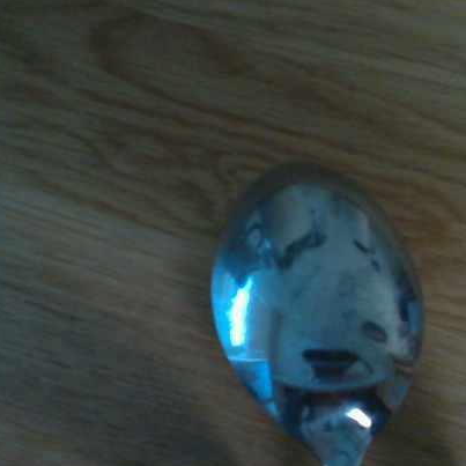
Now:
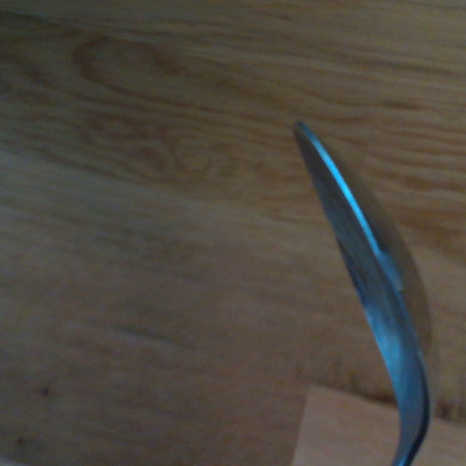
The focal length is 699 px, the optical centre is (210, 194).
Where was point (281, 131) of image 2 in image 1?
[385, 168]
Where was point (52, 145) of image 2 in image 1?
[49, 166]
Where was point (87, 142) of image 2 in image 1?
[101, 166]
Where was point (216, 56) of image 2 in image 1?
[297, 54]
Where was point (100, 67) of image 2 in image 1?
[126, 58]
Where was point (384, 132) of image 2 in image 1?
out of view
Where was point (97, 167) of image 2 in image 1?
[114, 203]
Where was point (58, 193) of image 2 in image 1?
[53, 239]
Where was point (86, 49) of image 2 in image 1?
[107, 30]
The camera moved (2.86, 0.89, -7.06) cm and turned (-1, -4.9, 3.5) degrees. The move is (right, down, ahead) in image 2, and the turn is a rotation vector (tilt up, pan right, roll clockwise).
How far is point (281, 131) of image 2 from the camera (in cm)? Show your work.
Same point in image 1: (385, 168)
Lens distortion: small
Without the rotation = (385, 168) rotated by (1, 4.9, -3.5) degrees = (448, 142)
Parallax in x = 448 - 281 = 167 px
Pixels from centre = 448 - 210 = 238 px
Depth = (focal length × move right - pixels from centre × move ahead) / parallax = (699 × 2.86 - 238 × (-7.06)) / 167 = (1999.14 - (-1680.28)) / 167 = 3679.42 / 167 = 22.0 cm
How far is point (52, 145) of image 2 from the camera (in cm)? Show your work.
Same point in image 1: (49, 166)
Lens distortion: small
Without the rotation = (49, 166) rotated by (1, 4.9, -3.5) degrees = (109, 162)
Parallax in x = 109 - 52 = 57 px
Pixels from centre = 109 - 210 = -101 px
Depth = (focal length × move right - pixels from centre × move ahead) / parallax = (699 × 2.86 - (-101) × (-7.06)) / 57 = (1999.14 - 713.06) / 57 = 1286.08 / 57 = 22.6 cm
